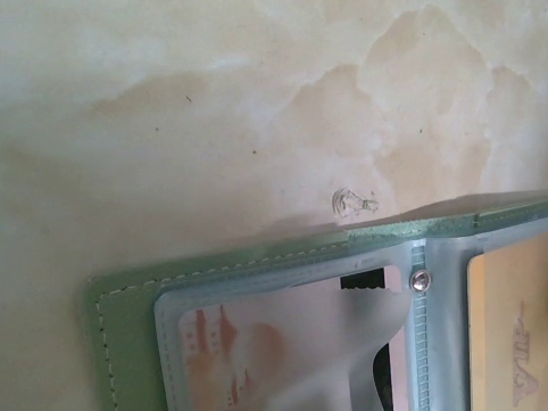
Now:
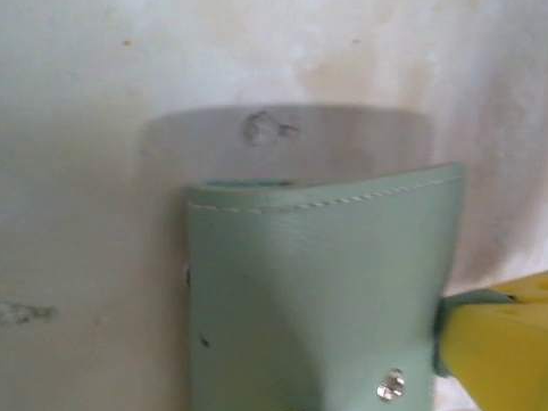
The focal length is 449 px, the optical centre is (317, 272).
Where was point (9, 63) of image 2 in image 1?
[184, 173]
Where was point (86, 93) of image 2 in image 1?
[228, 188]
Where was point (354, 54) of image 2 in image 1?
[420, 140]
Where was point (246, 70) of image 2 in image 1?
[336, 161]
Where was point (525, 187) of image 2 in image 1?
out of view
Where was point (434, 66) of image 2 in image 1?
[492, 142]
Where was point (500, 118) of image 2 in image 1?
out of view
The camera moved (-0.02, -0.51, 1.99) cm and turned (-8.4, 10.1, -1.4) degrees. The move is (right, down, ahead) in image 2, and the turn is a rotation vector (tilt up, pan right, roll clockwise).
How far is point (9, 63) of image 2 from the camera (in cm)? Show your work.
Same point in image 1: (184, 173)
Lens distortion: small
With the camera's turn undone = (184, 173) rotated by (8.4, -10.1, 1.4) degrees = (87, 86)
Parallax in x = 87 - 9 = 78 px
Pixels from centre = 87 - 317 = -230 px
Depth = (focal length × move right - pixels from centre × move ahead) / parallax = (449 × (-0.02) - (-230) × 1.99) / 78 = (-8.98 - (-457.7)) / 78 = 448.72 / 78 = 5.8 cm
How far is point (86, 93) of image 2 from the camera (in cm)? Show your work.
Same point in image 1: (228, 188)
Lens distortion: small
With the camera's turn undone = (228, 188) rotated by (8.4, -10.1, 1.4) degrees = (139, 107)
Parallax in x = 139 - 86 = 53 px
Pixels from centre = 139 - 317 = -178 px
Depth = (focal length × move right - pixels from centre × move ahead) / parallax = (449 × (-0.02) - (-178) × 1.99) / 53 = (-8.98 - (-354.22)) / 53 = 345.24 / 53 = 6.5 cm
